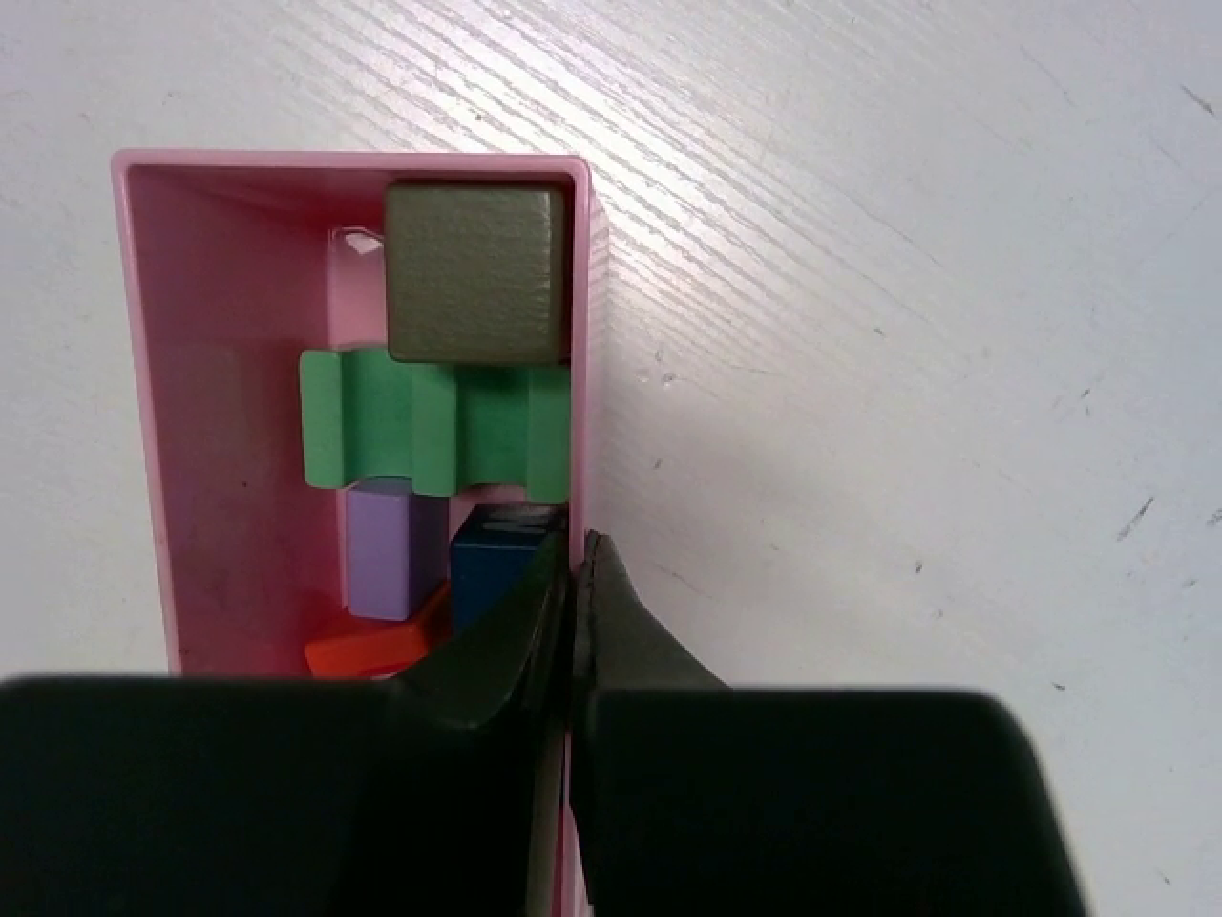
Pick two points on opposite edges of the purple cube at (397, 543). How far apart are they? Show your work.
True size ≈ 3.2 cm
Opposite edges: (397, 478), (397, 619)
Apparent size = 619 − 478 = 141 px
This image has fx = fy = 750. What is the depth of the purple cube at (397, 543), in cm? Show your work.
Depth = focal length × true size ÷ apparent size = 750 × 3.2 ÷ 141 = 17.0 cm
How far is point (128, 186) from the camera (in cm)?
11.4
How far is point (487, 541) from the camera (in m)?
0.163
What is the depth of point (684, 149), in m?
0.184
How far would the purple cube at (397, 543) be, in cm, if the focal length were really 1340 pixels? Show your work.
Depth = focal length × true size ÷ apparent size = 1340 × 3.2 ÷ 141 = 30.4 cm
